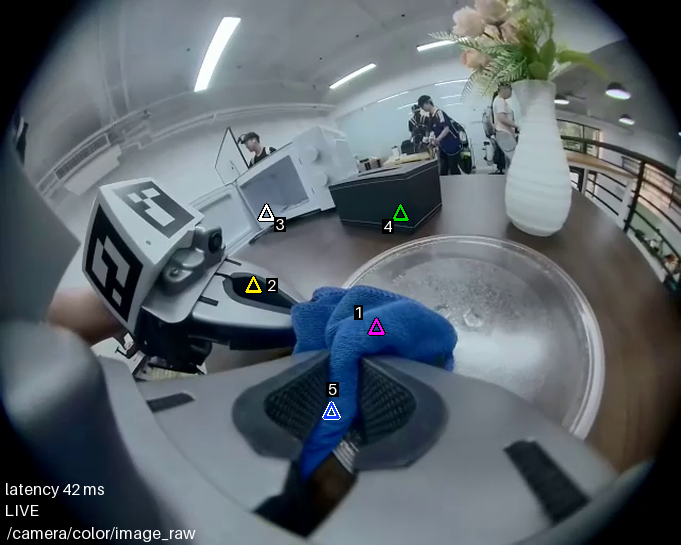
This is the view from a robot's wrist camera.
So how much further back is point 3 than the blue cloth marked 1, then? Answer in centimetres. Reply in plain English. My estimate is 58.7 cm.
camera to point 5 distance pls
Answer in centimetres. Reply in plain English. Looks like 9.1 cm.
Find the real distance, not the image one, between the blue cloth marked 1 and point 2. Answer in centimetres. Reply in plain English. ~12.0 cm
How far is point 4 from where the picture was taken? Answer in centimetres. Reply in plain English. 24.3 cm.
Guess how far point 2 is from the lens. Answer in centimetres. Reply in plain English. 14.4 cm, roughly.
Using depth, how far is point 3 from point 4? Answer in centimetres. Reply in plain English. About 66.0 cm apart.
